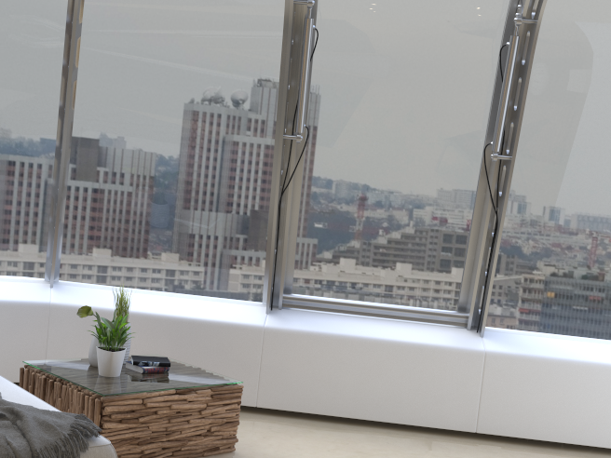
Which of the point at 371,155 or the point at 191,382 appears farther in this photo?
the point at 371,155

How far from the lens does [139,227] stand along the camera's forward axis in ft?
20.2

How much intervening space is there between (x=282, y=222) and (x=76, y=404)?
2261 millimetres

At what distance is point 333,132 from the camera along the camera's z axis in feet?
19.3

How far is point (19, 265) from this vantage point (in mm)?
6186

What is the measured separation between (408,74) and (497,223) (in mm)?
1187

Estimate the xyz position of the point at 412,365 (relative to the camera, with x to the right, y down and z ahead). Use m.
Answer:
(0.74, 0.95, 5.73)

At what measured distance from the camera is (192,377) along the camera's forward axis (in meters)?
4.77

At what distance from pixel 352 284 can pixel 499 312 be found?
1112 millimetres

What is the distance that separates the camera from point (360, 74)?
18.8ft

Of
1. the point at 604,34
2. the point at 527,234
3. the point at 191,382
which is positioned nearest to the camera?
the point at 191,382

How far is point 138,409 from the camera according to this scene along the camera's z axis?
4.28 metres

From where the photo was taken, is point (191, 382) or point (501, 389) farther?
point (501, 389)

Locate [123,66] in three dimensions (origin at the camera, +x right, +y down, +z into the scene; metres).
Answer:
(-1.28, -1.14, 5.83)

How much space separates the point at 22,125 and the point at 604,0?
400cm

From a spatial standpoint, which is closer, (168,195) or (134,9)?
(134,9)

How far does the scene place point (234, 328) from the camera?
5.77 m

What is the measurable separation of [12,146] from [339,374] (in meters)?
2.83

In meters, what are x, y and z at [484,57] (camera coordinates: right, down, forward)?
(1.20, -1.15, 5.66)

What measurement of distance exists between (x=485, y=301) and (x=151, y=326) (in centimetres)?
237

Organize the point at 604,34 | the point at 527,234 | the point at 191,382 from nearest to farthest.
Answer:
the point at 191,382, the point at 604,34, the point at 527,234

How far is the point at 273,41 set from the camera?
5717 mm

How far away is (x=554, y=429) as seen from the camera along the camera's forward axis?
5693 mm
